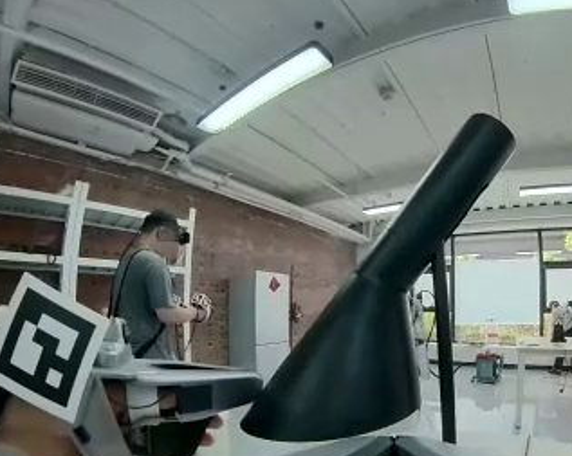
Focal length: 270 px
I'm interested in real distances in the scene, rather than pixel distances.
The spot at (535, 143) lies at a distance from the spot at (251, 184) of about 11 ft.
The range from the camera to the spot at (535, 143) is 6 ft.
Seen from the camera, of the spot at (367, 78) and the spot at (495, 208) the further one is the spot at (495, 208).
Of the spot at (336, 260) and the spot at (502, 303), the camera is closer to the spot at (502, 303).
